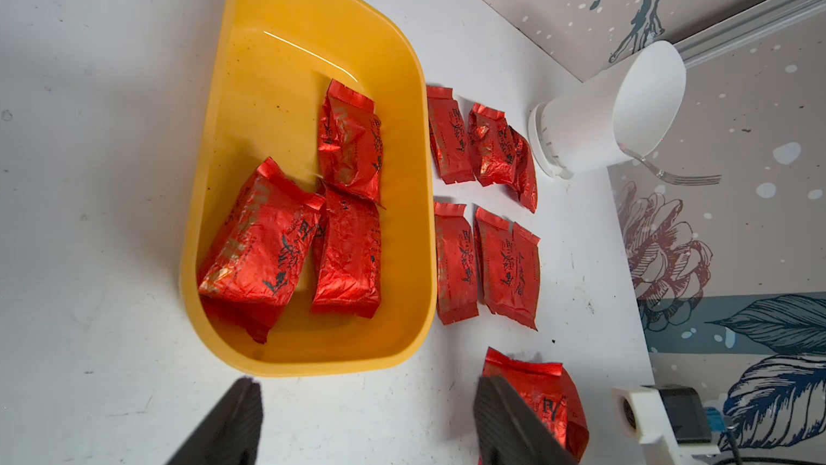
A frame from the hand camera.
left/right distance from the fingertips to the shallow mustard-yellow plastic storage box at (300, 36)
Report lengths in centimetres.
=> 6.0cm left
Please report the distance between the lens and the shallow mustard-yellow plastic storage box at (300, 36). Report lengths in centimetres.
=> ~30.3cm
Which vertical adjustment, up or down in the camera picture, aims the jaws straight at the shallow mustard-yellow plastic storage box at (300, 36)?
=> up
